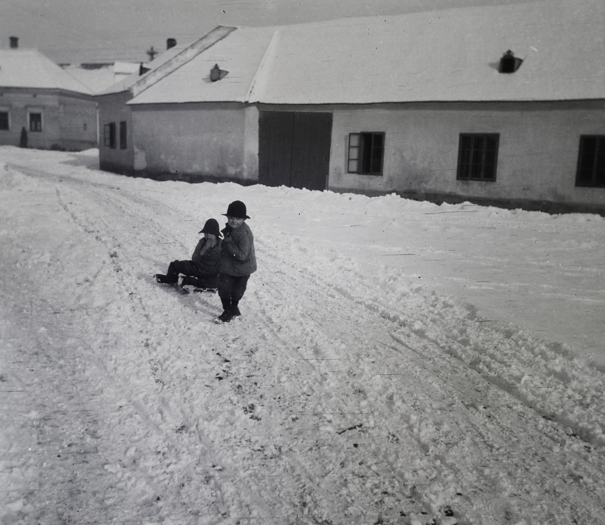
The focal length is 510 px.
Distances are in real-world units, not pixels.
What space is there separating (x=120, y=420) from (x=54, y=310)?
9.10 feet

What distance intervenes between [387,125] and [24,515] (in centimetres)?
1569

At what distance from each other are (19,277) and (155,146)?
14.9 m

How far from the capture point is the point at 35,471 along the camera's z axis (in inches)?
119

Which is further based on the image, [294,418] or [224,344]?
[224,344]

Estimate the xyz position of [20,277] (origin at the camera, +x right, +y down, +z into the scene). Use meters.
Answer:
(-3.85, 0.20, 7.00)

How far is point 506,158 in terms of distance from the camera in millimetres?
15289

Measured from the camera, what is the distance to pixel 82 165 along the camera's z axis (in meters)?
25.2

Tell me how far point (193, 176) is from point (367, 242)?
1161 centimetres

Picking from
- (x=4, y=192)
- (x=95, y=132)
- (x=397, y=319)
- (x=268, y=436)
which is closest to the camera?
(x=268, y=436)

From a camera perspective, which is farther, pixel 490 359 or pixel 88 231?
pixel 88 231

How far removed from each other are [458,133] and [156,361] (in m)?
13.6

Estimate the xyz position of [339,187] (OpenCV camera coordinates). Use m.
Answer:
(1.28, -2.59, 17.73)

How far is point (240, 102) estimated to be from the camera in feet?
60.3

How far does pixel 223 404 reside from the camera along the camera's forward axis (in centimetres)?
390

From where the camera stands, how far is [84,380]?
4.20 m

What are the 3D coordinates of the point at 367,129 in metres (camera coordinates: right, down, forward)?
(2.16, -4.41, 16.98)

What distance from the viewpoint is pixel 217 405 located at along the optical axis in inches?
153

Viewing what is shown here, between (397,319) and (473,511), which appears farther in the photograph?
(397,319)

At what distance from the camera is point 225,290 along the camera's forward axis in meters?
5.73

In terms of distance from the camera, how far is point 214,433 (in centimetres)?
350

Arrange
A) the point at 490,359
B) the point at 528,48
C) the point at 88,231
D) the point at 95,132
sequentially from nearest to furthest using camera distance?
the point at 490,359 < the point at 88,231 < the point at 528,48 < the point at 95,132

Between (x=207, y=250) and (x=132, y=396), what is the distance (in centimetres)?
287
